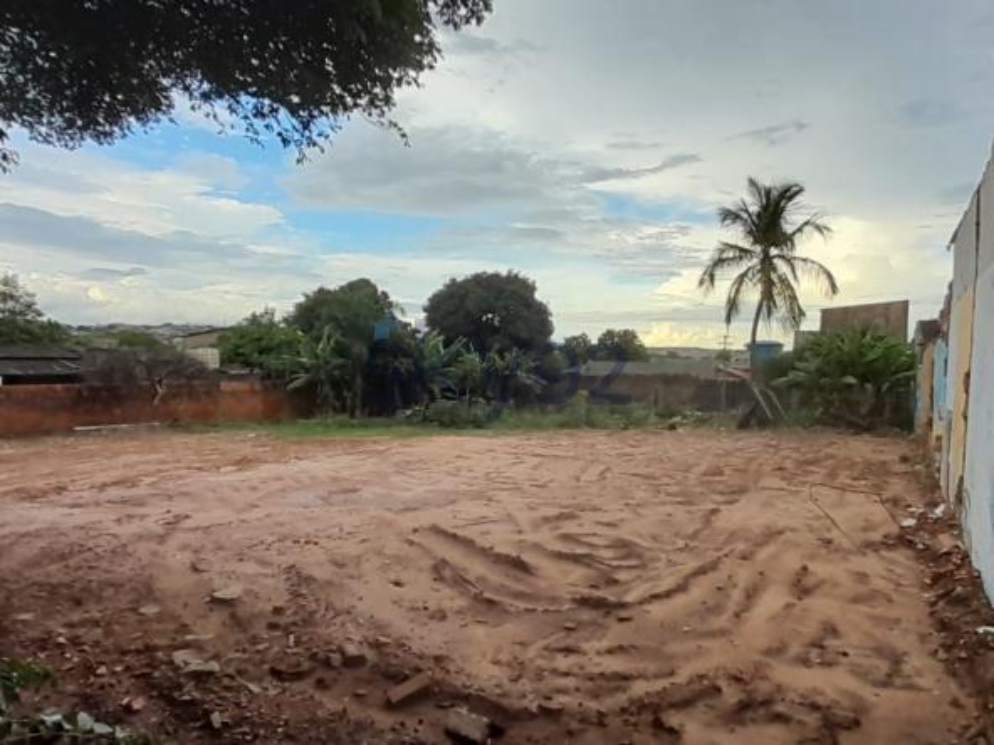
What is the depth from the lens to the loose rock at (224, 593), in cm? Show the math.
Opposite edges: (210, 599), (243, 591)
Actual size parallel to the image plane ≈ 19.7 cm
Size in the image = √((243 − 210)² + (599 − 591)²) = 34 px
Focal length ≈ 760 px
Distance = focal length × actual size / size in the image = 760 × 19.7 / 34 = 440.4 cm
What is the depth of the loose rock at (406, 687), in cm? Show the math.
Opposite edges: (385, 703), (431, 677)
Actual size parallel to the image plane ≈ 23.3 cm
Size in the image = √((431 − 385)² + (703 − 677)²) = 53 px
Distance = focal length × actual size / size in the image = 760 × 23.3 / 53 = 334.1 cm
